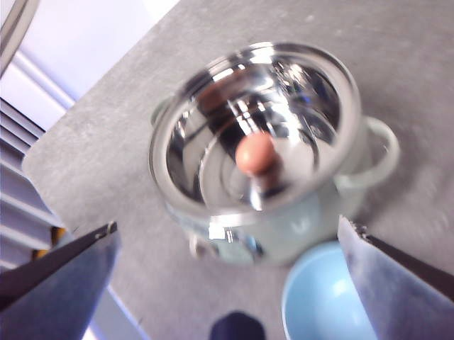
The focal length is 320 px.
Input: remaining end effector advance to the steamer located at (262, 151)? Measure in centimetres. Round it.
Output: Close to 25 centimetres.
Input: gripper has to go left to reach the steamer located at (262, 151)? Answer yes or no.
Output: No
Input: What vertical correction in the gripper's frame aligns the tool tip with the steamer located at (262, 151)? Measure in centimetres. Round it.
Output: Go 5 centimetres down.
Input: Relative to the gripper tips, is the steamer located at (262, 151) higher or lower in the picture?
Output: The steamer located at (262, 151) is higher in the picture.
